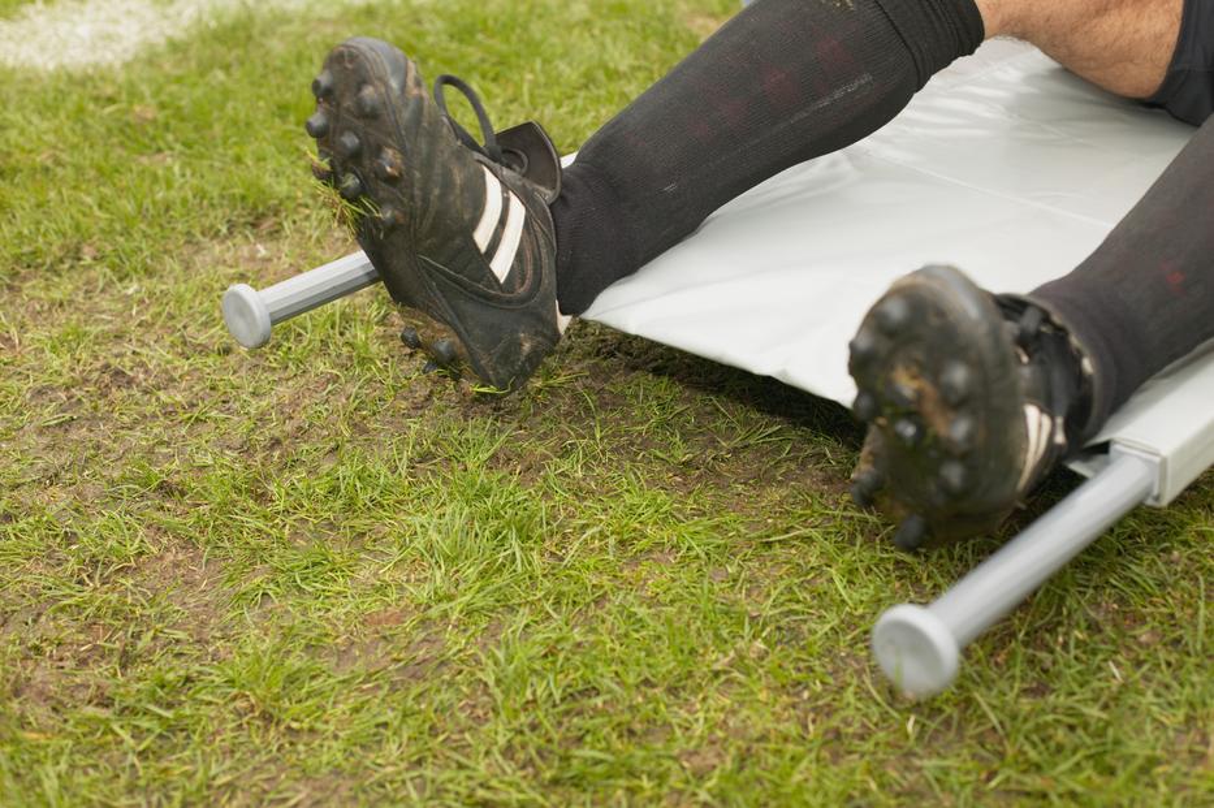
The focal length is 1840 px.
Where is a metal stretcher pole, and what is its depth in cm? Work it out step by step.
Position in the image: (1003, 579)
Endpoints: (886, 675), (1154, 462)
Apparent size = sqrt((1154 - 886)^2 + (675 - 462)^2) = 342 px
Physical size ≈ 21.1 cm
Distance = focal length * physical size / apparent size = 1840 * 21.1 / 342 = 113.5 cm
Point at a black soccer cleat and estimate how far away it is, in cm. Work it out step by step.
Position in the image: (444, 212)
Endpoints: (345, 43), (535, 366)
Apparent size = sqrt((535 - 345)^2 + (366 - 43)^2) = 375 px
Physical size ≈ 26.9 cm
Distance = focal length * physical size / apparent size = 1840 * 26.9 / 375 = 132.0 cm
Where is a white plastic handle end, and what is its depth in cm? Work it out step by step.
Position in the image: (916, 651)
Endpoints: (889, 610), (942, 690)
Apparent size = sqrt((942 - 889)^2 + (690 - 610)^2) = 96 px
Physical size ≈ 5.8 cm
Distance = focal length * physical size / apparent size = 1840 * 5.8 / 96 = 111.2 cm
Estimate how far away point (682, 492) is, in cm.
141.0
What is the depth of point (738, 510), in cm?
138.5
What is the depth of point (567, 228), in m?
1.412
